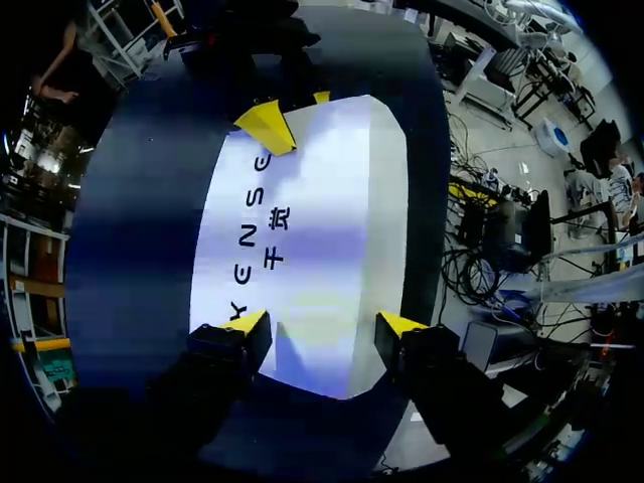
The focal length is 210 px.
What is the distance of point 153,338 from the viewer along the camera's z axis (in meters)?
0.18

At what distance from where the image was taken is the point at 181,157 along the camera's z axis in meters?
0.21

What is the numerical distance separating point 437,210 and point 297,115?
0.17 metres

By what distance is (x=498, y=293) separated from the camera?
75.4 centimetres

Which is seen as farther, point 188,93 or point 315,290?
point 188,93

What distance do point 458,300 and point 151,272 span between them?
105.8 cm

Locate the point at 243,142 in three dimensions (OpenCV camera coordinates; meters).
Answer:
(-0.071, -0.083, 0.164)

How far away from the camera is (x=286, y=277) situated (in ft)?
0.40

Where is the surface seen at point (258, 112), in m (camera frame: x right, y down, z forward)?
(-0.039, -0.075, 0.108)

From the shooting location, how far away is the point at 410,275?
0.19 meters

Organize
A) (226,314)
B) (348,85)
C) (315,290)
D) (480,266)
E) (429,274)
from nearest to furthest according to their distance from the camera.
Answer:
1. (315,290)
2. (226,314)
3. (429,274)
4. (348,85)
5. (480,266)

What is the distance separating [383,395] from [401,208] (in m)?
0.19

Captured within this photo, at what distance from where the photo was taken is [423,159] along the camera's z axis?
0.690 feet

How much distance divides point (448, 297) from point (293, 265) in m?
0.94

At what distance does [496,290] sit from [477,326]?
0.21 metres

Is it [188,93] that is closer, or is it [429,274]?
[429,274]

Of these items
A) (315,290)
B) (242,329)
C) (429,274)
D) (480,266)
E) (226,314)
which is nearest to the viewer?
(242,329)

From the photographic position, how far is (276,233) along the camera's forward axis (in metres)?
0.13

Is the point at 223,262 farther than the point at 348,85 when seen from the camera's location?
No

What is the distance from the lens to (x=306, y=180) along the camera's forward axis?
0.419ft

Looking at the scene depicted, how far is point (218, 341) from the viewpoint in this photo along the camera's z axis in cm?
7.2

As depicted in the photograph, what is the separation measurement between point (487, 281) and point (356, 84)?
40.21 inches

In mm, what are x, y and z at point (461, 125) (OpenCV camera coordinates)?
(940, -763, 1082)
